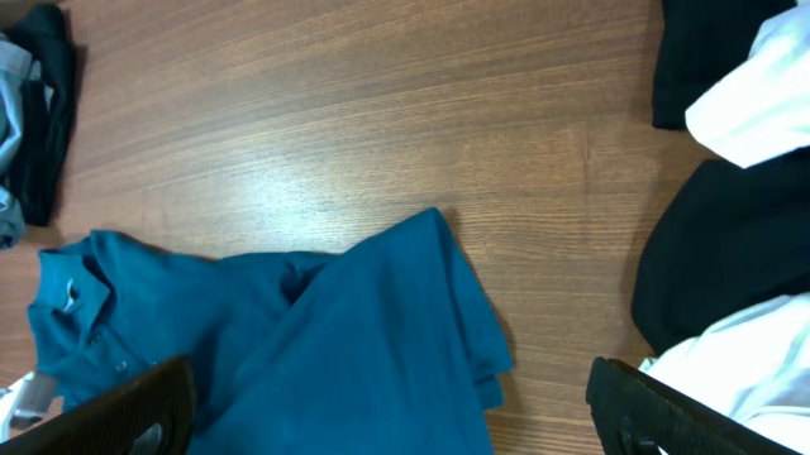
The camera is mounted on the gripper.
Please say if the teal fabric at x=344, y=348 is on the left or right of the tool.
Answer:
left
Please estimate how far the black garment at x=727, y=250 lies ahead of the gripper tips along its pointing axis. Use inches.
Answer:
5.6 in
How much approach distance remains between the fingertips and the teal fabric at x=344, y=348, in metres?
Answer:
0.191 m
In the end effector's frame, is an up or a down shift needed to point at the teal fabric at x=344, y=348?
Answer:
down
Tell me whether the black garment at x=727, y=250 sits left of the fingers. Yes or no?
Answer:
no
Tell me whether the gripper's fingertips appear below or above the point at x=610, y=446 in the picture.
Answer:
above
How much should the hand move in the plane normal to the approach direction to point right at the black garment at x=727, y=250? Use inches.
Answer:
7.5 in to the right / 1.6 in down
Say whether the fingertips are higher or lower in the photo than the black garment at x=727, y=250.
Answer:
lower
